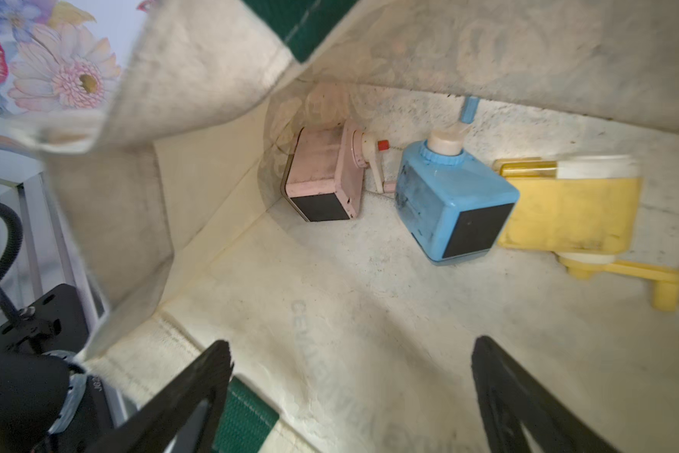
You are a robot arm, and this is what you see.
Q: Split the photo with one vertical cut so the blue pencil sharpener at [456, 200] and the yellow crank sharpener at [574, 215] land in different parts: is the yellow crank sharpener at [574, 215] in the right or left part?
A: right
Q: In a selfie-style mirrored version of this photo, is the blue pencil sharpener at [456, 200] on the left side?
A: yes
